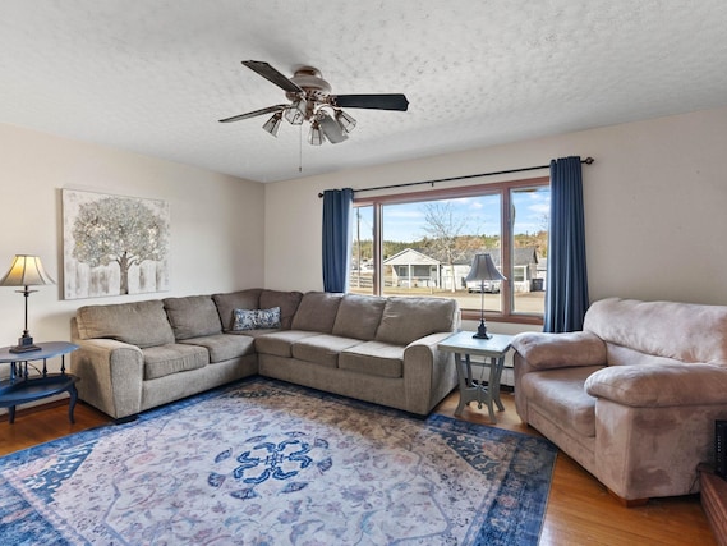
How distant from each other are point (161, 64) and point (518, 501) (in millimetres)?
3252

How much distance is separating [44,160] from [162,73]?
6.36 feet

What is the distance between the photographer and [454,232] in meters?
4.16

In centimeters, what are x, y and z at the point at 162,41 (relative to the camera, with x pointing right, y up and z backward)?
(-109, 125, -195)

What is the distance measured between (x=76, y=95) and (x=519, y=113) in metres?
3.33

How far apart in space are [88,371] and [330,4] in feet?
11.1

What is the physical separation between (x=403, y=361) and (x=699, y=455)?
188cm

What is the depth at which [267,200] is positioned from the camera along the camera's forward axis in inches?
218

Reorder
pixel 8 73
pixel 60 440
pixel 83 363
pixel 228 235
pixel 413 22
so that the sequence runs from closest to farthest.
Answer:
pixel 413 22 < pixel 8 73 < pixel 60 440 < pixel 83 363 < pixel 228 235

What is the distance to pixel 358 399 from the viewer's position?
3381 millimetres

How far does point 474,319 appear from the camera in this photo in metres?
3.95

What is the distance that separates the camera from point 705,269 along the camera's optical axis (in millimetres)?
2893

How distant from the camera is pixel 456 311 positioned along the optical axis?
370cm

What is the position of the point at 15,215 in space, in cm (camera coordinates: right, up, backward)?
(-301, 50, -313)

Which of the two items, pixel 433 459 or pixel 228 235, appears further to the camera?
pixel 228 235

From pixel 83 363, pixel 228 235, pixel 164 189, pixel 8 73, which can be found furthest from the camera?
pixel 228 235

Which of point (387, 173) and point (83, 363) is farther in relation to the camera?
point (387, 173)

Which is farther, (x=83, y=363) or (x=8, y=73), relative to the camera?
(x=83, y=363)

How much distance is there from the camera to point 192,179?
14.9ft

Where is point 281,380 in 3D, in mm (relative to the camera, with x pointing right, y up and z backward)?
(-897, -1178, -3962)

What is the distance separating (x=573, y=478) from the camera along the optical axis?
7.12 ft

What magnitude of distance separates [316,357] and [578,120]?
3193mm

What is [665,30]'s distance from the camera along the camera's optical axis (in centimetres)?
188
